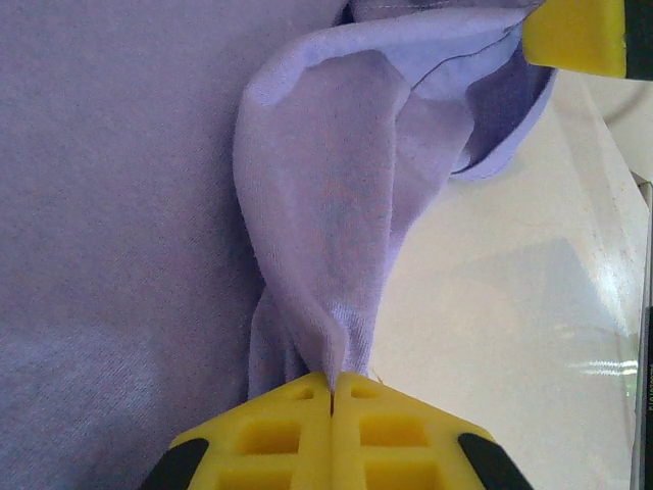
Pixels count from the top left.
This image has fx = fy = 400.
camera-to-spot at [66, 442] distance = 8.1 cm
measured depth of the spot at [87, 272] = 9.2 cm
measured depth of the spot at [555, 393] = 21.7 cm
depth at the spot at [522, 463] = 18.1 cm
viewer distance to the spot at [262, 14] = 14.8 cm
